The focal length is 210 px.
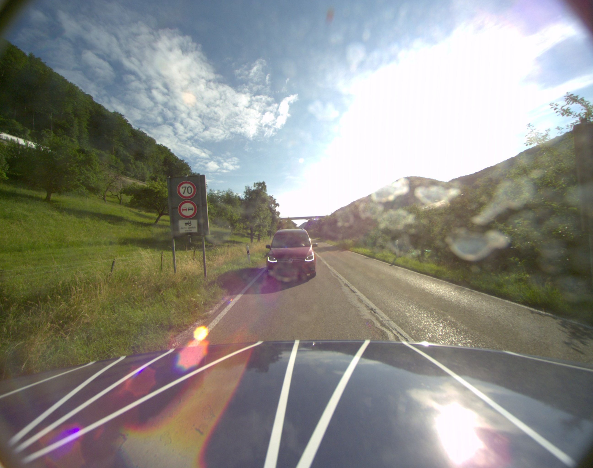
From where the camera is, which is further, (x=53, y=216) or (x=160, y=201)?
(x=160, y=201)

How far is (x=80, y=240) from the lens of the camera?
45.7ft

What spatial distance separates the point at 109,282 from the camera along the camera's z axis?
21.5 ft

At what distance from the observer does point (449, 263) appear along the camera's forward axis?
9.37 metres

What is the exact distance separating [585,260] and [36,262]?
20.3 meters

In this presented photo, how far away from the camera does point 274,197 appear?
46.1 meters

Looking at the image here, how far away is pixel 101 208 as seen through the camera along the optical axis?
30.0 meters

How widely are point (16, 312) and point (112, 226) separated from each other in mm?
21411

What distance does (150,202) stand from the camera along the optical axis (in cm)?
2574

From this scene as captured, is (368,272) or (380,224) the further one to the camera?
(380,224)

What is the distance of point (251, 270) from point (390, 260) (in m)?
7.20

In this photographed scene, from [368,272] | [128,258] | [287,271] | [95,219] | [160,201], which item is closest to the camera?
[287,271]

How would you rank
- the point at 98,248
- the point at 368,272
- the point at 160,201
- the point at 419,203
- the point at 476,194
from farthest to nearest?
the point at 419,203
the point at 160,201
the point at 98,248
the point at 476,194
the point at 368,272

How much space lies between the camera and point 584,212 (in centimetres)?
382

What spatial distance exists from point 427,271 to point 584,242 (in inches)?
146

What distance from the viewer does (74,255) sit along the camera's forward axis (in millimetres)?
11906

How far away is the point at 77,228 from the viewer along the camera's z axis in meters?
16.8

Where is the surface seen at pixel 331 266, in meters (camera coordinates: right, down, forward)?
(1.68, 1.51, 10.41)

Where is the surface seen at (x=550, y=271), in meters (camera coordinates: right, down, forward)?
(6.46, 0.90, 5.31)

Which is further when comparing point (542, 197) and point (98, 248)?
point (98, 248)

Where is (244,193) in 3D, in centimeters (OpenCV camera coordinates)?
(-720, -579, 2843)

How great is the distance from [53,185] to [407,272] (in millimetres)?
36188

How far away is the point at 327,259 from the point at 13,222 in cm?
2131
